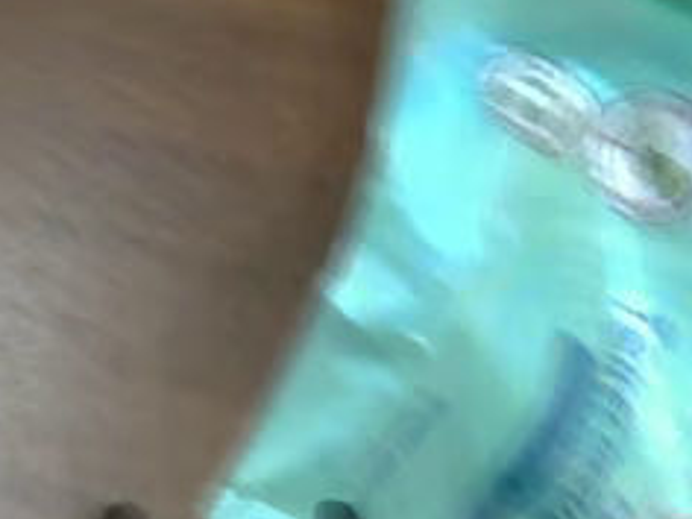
camera range to the spot at <429, 324>: 15.7 cm
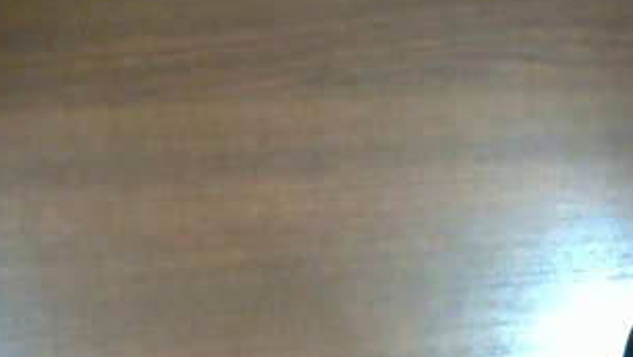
camera range to the spot at <173, 229>: 39.2 cm
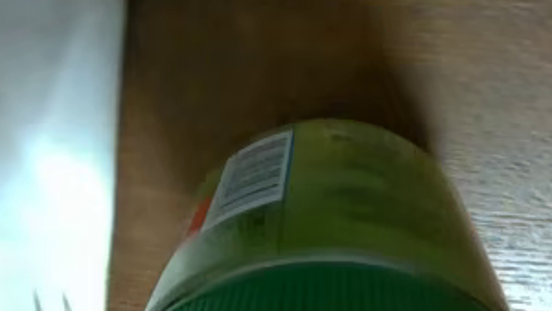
camera range to the spot at <468, 56>: 13.9 cm
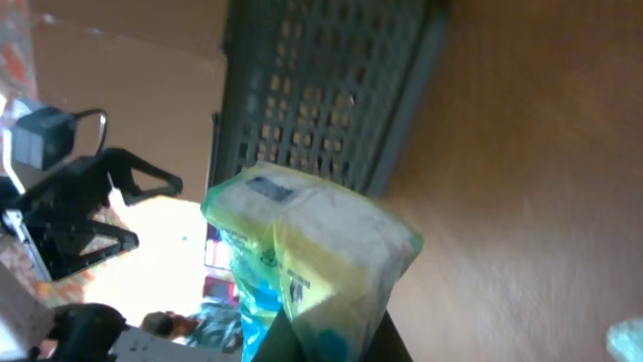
camera range to the spot at <290, 338>: 7.0 cm
